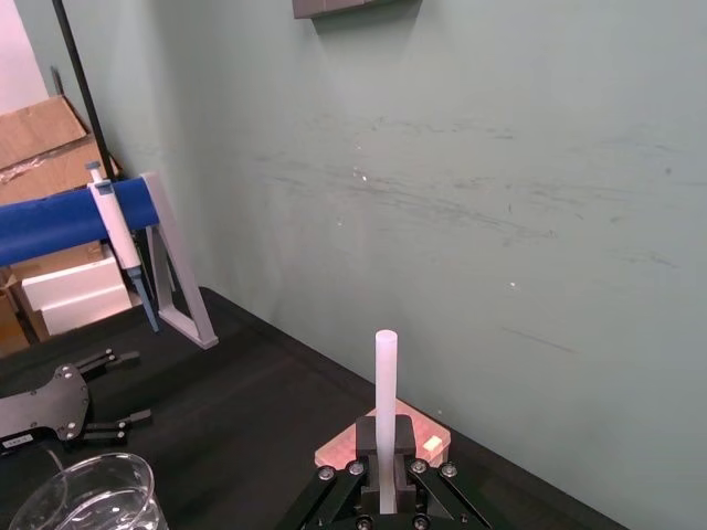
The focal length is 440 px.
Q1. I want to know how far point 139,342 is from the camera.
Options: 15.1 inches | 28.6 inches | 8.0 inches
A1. 28.6 inches

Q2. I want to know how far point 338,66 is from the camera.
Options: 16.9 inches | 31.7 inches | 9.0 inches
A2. 31.7 inches

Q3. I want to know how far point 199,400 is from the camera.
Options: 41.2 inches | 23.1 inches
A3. 23.1 inches

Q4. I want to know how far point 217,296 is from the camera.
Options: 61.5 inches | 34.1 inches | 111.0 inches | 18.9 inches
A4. 34.1 inches

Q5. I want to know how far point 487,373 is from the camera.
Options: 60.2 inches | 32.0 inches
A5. 32.0 inches

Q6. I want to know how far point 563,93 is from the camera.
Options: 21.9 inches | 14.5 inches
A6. 21.9 inches

